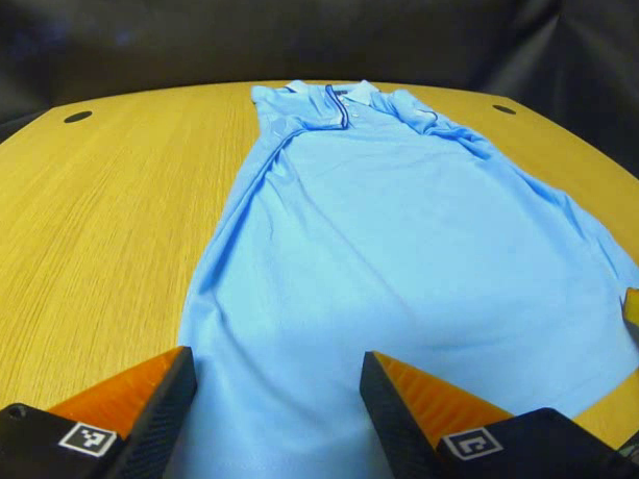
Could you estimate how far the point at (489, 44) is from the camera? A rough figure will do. The point at (489, 44) sits about 59 centimetres away.
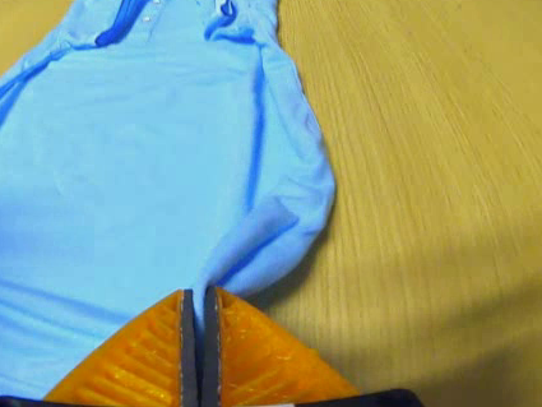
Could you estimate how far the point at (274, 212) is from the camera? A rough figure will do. The point at (274, 212) sits about 20 centimetres away.
